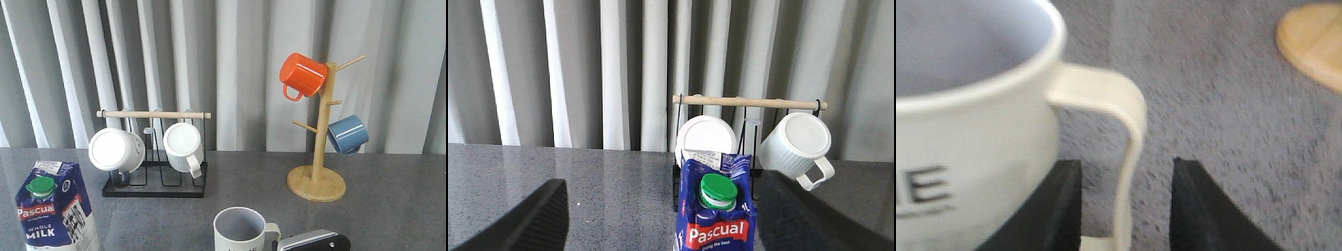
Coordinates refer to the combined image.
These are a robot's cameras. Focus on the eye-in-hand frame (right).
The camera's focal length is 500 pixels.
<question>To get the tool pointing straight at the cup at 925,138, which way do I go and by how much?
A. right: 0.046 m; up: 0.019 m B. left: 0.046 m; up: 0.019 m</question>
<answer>B</answer>
